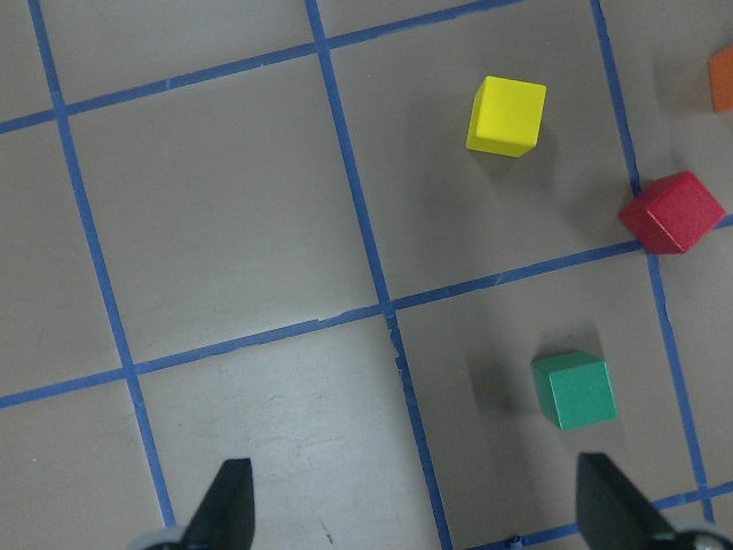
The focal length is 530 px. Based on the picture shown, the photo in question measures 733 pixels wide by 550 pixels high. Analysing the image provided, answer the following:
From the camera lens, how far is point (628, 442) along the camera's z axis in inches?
19.01

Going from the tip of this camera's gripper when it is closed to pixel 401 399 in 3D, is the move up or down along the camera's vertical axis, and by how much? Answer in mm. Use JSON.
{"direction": "down", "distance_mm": 53}

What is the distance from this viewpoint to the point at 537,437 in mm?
483

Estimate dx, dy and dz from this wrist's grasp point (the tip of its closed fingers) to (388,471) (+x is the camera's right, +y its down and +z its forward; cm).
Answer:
(0.5, 11.9, 32.3)

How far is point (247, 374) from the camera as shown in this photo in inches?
18.87

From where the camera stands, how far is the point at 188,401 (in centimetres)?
48.0

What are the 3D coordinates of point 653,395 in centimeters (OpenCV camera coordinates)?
(25.7, 10.8, 48.1)

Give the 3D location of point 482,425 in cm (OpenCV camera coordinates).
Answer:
(10.3, 13.5, 48.2)

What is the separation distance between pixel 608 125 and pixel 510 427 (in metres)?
0.285

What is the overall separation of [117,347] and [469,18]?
42.8 cm

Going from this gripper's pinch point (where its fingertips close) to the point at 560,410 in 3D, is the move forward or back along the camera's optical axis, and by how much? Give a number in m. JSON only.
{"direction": "forward", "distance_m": 0.270}

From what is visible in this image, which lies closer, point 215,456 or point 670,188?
point 670,188

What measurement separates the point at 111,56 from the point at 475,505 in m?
0.518

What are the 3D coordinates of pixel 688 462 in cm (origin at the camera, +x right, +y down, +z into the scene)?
(29.2, 16.9, 48.4)

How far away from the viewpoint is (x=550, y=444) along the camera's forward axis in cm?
48.3

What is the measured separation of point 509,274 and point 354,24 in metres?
0.260

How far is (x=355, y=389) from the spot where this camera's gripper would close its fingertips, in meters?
0.324

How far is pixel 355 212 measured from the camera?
47.4cm

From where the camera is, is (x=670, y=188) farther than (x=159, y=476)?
No

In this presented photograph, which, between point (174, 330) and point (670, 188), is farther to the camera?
point (174, 330)

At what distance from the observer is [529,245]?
18.73 inches

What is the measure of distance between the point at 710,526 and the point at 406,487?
0.923 feet

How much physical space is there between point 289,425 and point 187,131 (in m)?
0.278

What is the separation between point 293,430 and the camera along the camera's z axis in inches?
18.96

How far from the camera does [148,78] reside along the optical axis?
1.538ft
